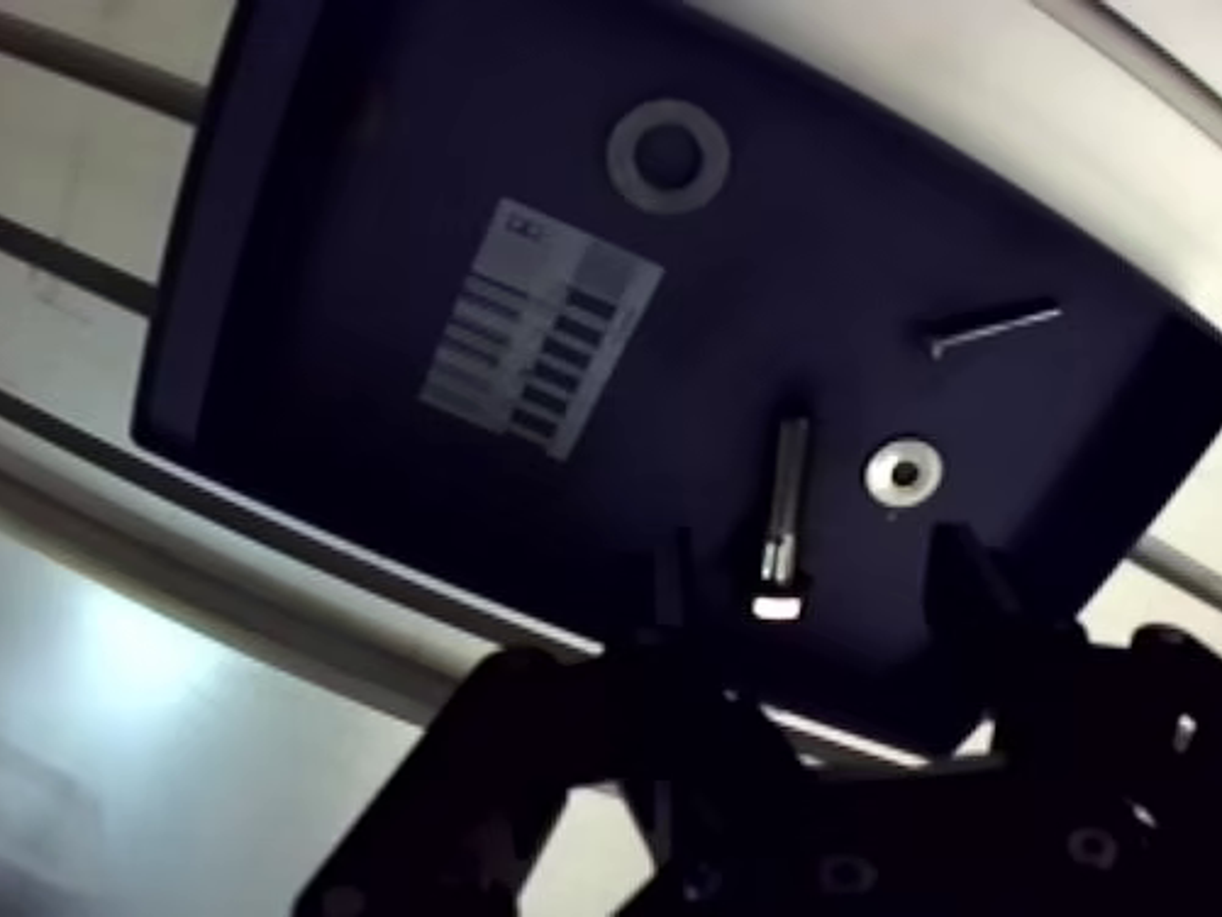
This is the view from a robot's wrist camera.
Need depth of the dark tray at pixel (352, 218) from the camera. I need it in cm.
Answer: 18.1 cm
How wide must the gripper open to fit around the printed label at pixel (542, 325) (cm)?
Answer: 3.5 cm
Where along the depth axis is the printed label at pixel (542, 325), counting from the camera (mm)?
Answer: 192 mm
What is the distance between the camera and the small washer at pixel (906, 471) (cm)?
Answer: 20.7 cm
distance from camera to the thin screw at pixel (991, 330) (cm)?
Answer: 18.6 cm
